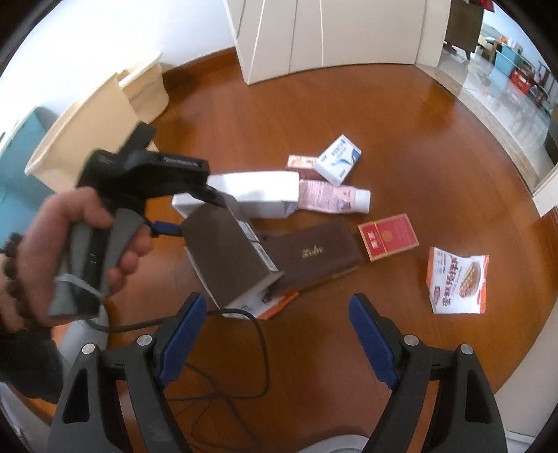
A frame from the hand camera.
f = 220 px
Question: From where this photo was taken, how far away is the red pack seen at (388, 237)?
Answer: 27.9 centimeters

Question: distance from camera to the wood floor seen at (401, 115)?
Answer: 38.7 centimeters

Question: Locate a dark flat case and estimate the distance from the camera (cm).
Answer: (314, 256), 27.0 centimeters

